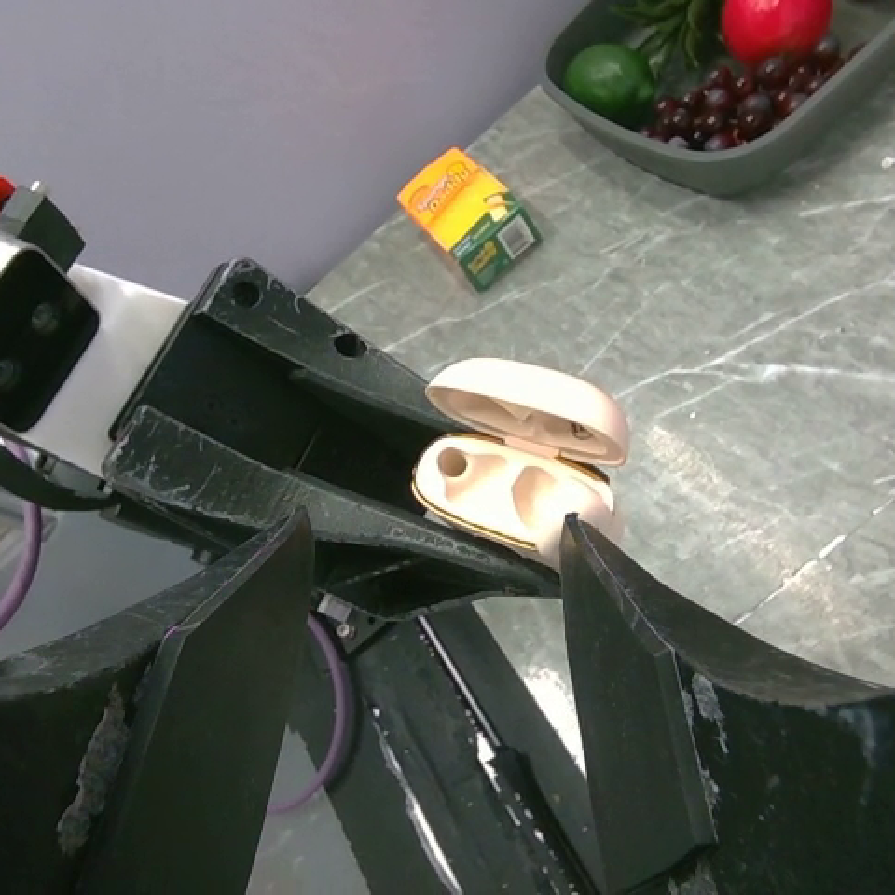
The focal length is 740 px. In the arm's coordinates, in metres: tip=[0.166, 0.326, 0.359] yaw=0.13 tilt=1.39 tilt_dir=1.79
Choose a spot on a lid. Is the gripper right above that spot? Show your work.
Lid: pixel (509, 399)
Spot straight below the gripper: (517, 589)
Error right in the picture ≈ 0.013 m
Error up in the picture ≈ 0.035 m
Picture right, in the arm's axes = (cos(yaw), sin(yaw)) = (cos(0.13), sin(0.13)) = (0.992, 0.130)
Picture up, in the arm's axes = (-sin(yaw), cos(yaw)) = (-0.130, 0.992)
Move = error right · picture right + error up · picture up = 0.013 · (0.992, 0.130) + 0.035 · (-0.130, 0.992) = (0.008, 0.036) m
New position = tip + move = (0.166, 0.326) + (0.008, 0.036) = (0.174, 0.362) m
Length of the move = √(0.008² + 0.036²) = 0.037 m
Lined up (within 0.02 m)? 0.037 ≥ 0.02, so no
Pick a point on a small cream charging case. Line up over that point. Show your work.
Small cream charging case: pixel (509, 483)
Spot straight below the gripper: (517, 589)
Error right in the picture ≈ 0.006 m
Error up in the picture ≈ 0.021 m
Picture right, in the arm's axes = (cos(yaw), sin(yaw)) = (cos(0.13), sin(0.13)) = (0.992, 0.130)
Picture up, in the arm's axes = (-sin(yaw), cos(yaw)) = (-0.130, 0.992)
Move = error right · picture right + error up · picture up = 0.006 · (0.992, 0.130) + 0.021 · (-0.130, 0.992) = (0.003, 0.022) m
New position = tip + move = (0.166, 0.326) + (0.003, 0.022) = (0.169, 0.348) m
Length of the move = √(0.003² + 0.022²) = 0.022 m
Already lined up (within 0.02 m)? 0.022 ≥ 0.02, so no
